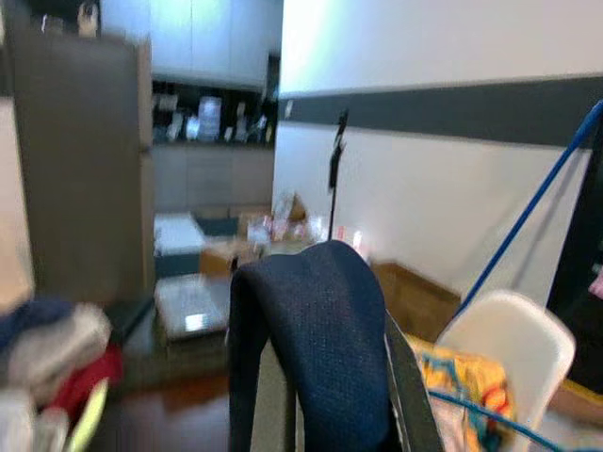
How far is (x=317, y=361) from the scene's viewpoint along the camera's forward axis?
0.222 ft

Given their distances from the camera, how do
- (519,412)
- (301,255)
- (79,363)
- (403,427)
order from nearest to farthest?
(403,427) < (301,255) < (79,363) < (519,412)

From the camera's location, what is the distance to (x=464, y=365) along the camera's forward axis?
0.692m

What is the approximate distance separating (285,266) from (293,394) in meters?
0.028

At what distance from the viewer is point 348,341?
72mm

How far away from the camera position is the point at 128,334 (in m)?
0.555

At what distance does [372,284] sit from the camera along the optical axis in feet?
0.291

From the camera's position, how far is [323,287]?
8.1cm

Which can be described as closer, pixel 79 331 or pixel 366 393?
pixel 366 393

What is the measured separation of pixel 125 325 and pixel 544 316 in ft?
2.266

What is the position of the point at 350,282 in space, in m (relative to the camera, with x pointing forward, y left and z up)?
(0.085, -0.010, -0.013)

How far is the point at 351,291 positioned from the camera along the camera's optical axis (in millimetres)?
83

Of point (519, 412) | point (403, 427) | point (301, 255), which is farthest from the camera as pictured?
point (519, 412)

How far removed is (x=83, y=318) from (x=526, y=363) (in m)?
0.670

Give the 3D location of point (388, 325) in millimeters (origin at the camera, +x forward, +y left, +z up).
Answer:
(81, -17, -22)

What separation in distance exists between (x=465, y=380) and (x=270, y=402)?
2.323 ft

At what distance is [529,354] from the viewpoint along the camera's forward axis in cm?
65.2

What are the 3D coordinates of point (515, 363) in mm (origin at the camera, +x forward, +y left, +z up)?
(665, -365, -245)

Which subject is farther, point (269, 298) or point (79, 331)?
point (79, 331)

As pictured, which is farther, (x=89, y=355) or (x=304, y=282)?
(x=89, y=355)

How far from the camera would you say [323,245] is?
9.8cm
